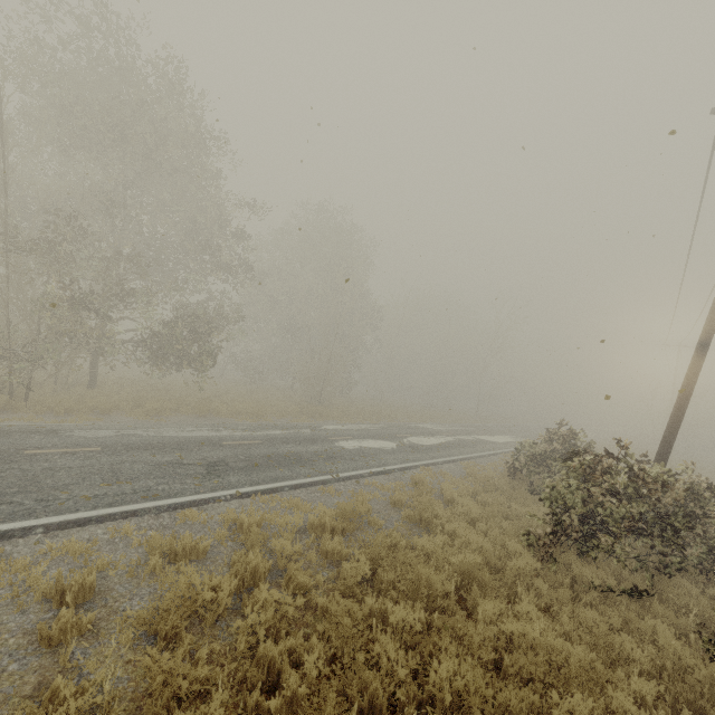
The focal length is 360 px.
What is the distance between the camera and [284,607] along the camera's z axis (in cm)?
465

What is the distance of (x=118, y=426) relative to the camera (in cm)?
1243

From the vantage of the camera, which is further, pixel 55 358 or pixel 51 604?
pixel 55 358

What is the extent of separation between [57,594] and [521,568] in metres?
7.28

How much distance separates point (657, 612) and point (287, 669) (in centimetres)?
647

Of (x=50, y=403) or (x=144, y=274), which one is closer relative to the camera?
(x=50, y=403)

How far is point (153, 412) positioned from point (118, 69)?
1446cm

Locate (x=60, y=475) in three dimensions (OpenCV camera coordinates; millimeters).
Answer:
(-6307, 2506, 7602)

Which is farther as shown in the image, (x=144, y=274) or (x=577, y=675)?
(x=144, y=274)

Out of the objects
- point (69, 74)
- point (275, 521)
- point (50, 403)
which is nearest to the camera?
point (275, 521)

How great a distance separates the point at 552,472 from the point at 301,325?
22.4 meters

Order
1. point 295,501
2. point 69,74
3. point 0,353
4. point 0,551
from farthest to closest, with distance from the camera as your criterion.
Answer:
point 69,74
point 0,353
point 295,501
point 0,551

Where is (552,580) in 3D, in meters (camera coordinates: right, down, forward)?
(3.68, 4.21, 6.75)

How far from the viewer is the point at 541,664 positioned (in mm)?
4500

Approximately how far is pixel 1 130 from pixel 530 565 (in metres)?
18.2

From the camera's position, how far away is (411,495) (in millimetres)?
10727

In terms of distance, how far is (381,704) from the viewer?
382 centimetres

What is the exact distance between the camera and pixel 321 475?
10.8 metres

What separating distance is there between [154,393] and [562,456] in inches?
788

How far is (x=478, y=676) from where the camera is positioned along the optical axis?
385 cm

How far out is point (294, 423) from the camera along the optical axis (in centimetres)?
1855

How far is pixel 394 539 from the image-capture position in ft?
23.6
